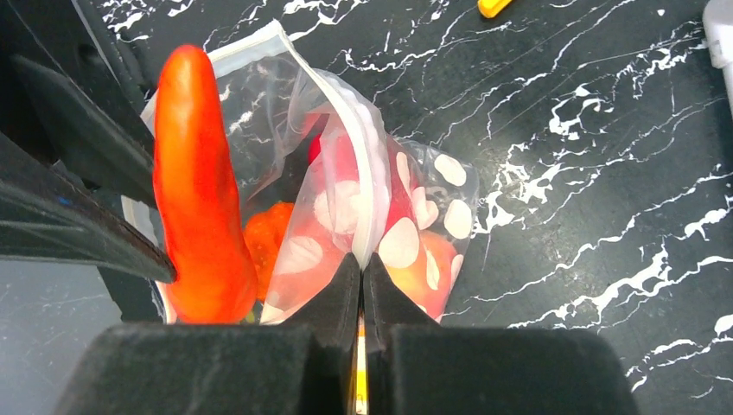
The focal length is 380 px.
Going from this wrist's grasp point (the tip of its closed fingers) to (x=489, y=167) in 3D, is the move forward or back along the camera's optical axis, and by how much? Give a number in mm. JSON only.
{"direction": "forward", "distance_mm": 154}

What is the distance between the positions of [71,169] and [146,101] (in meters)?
0.257

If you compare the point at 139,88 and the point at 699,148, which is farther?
the point at 139,88

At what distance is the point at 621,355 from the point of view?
28.2 centimetres

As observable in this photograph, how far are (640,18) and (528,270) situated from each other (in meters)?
0.204

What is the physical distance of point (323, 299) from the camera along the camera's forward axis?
0.315ft

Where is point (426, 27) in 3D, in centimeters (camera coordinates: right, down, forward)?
(5.0, -15.4, 31.2)

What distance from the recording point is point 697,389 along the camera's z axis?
0.886 ft

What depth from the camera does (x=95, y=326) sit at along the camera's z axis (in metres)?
0.413

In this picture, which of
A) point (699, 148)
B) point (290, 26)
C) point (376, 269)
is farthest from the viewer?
point (290, 26)

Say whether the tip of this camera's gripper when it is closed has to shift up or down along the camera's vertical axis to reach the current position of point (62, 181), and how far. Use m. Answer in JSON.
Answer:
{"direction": "up", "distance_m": 0.029}

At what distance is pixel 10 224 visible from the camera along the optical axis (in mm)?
133

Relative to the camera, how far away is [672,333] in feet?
0.895

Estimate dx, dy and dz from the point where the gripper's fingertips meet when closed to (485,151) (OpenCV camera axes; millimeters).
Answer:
(98, -67, 154)

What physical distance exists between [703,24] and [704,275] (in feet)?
0.585

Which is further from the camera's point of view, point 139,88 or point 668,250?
point 139,88

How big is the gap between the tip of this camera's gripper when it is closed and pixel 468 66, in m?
0.224

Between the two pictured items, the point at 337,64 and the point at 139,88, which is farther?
the point at 139,88

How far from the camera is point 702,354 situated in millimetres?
269

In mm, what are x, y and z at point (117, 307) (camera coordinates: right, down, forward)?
(-272, 105, 404)

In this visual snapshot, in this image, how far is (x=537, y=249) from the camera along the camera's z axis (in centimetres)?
29.5

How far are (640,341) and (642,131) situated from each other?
15.6cm

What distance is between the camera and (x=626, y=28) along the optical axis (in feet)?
0.903

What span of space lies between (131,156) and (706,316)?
372mm

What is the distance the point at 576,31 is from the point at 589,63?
2.7 centimetres

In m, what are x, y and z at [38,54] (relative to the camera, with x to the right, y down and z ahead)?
(-0.109, -0.052, 0.123)

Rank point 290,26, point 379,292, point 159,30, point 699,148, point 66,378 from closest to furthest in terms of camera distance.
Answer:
point 379,292 → point 699,148 → point 290,26 → point 159,30 → point 66,378
